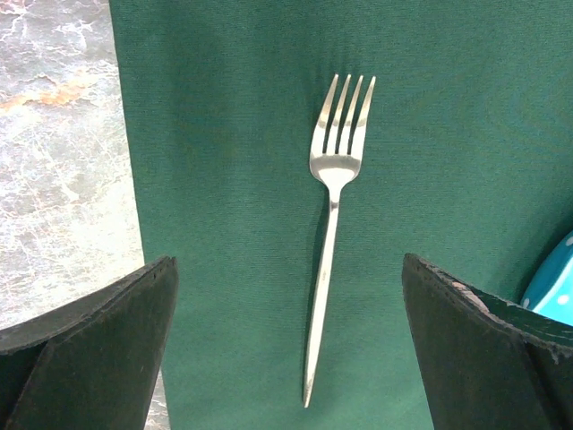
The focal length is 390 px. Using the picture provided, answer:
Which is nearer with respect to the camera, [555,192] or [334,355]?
[555,192]

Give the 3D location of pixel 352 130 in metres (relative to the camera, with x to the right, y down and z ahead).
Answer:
(0.033, -0.042, 0.193)

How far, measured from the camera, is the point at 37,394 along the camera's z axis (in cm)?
6.8

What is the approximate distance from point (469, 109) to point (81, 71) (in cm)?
18.8

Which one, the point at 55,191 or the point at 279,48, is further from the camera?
the point at 55,191

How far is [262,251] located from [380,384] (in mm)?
138

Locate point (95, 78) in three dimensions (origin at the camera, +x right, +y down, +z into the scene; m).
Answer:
(-0.088, -0.063, 0.180)

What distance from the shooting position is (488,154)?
206 millimetres

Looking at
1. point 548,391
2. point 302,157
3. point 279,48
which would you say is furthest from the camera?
point 302,157

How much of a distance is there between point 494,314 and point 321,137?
0.126 m

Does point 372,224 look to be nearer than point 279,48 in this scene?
No

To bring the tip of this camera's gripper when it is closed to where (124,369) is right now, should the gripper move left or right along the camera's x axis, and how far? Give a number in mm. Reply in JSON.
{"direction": "left", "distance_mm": 44}

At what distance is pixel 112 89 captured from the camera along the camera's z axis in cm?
18.2

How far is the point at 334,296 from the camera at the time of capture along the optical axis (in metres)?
0.236

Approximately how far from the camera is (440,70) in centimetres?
18.5

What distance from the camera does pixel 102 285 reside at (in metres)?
0.225

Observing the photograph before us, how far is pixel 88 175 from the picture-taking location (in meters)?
0.198

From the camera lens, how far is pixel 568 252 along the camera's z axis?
0.214 m

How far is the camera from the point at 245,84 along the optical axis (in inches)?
7.14

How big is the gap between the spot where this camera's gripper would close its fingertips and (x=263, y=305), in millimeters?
95

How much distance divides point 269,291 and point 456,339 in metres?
0.144

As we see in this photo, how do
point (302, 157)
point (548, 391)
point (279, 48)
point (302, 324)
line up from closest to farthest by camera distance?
point (548, 391) < point (279, 48) < point (302, 157) < point (302, 324)

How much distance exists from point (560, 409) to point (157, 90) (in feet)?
0.592

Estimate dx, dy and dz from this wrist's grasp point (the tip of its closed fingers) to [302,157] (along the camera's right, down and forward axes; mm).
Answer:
(7, -49, 49)

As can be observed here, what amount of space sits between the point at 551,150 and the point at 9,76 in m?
0.274

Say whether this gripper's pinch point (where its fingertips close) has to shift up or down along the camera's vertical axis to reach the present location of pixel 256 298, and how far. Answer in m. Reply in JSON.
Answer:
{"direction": "down", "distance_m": 0.031}

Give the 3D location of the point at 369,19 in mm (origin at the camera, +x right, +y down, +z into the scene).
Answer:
(37, -88, 173)
